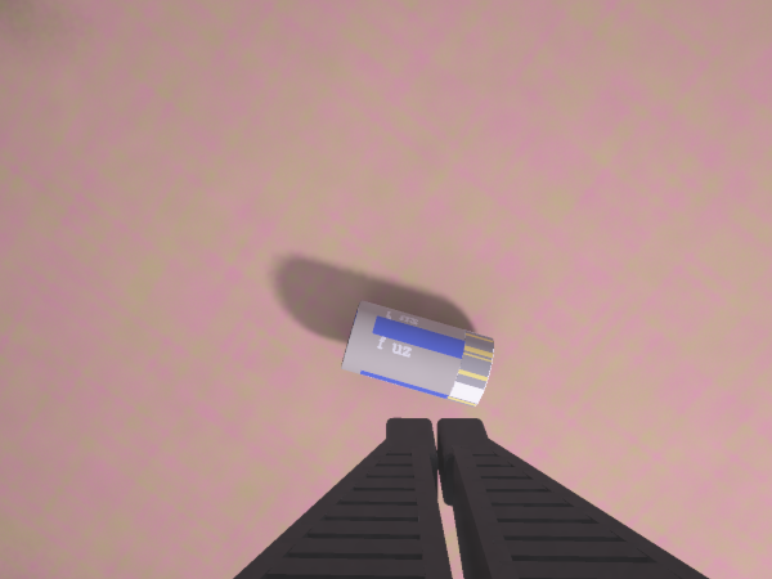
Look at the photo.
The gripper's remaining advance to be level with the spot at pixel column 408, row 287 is 111 mm.
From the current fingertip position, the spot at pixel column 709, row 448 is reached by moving 114 mm right, 51 mm down and 108 mm forward.
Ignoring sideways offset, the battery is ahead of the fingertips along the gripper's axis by 86 mm.
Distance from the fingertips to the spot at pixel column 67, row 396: 189 mm.
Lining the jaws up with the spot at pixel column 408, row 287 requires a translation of 2 mm left and 10 mm up.
